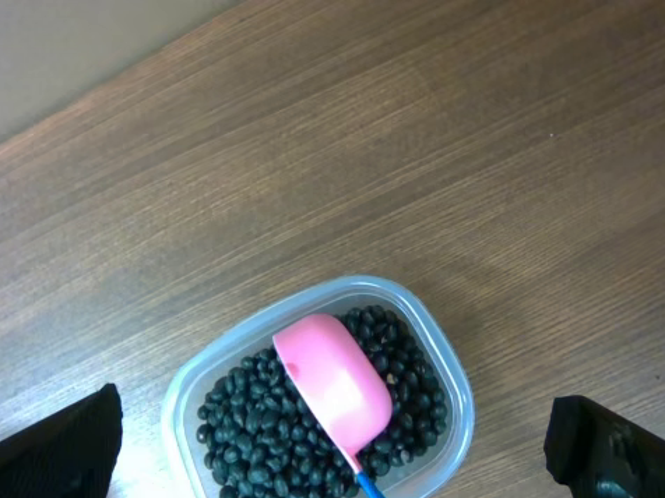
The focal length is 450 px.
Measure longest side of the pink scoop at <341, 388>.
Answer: Tip to tip, the pink scoop at <341, 388> measures about 6.9 centimetres.
